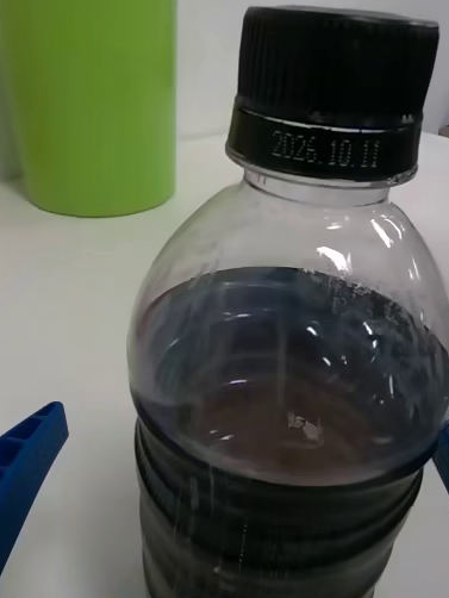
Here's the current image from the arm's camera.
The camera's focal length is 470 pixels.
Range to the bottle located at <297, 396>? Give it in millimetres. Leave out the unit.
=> 82
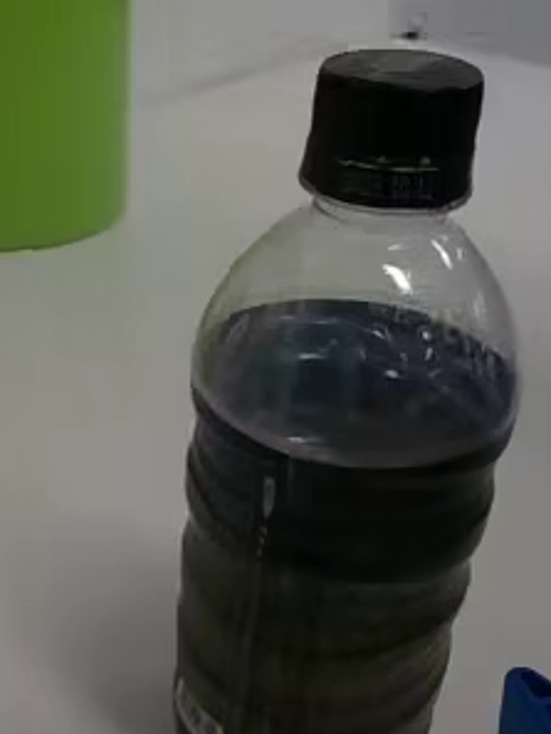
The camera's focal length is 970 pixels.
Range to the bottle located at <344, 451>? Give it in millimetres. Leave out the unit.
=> 187
